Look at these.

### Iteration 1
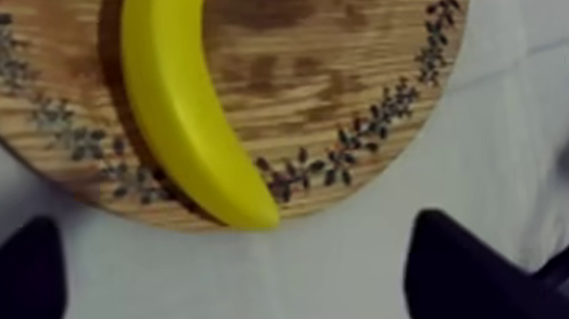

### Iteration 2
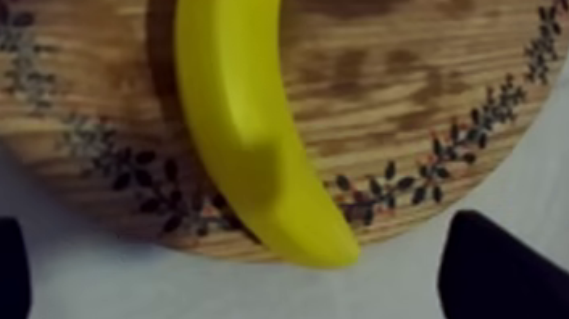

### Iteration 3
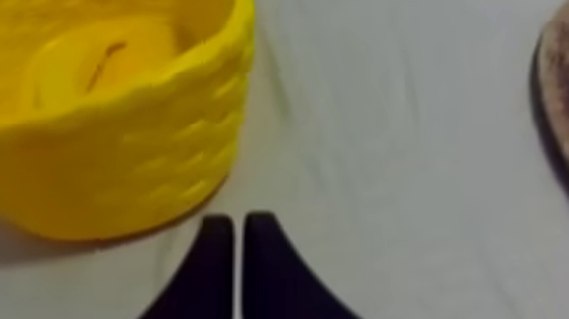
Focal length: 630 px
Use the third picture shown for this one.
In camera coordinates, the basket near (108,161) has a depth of two hundred seventy-nine millimetres.
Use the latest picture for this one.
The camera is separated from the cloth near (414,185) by three hundred sixty-one millimetres.
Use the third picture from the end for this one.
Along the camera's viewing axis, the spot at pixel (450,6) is three hundred seventy-two millimetres out.
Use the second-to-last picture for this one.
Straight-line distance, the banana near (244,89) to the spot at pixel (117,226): seventy-four millimetres.
